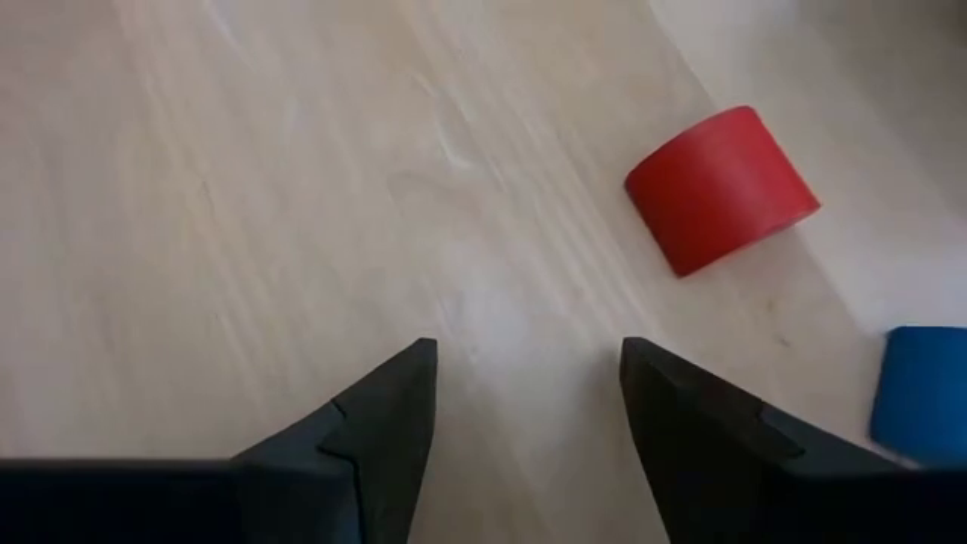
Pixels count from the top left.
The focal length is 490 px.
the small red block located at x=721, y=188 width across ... 3.2 cm
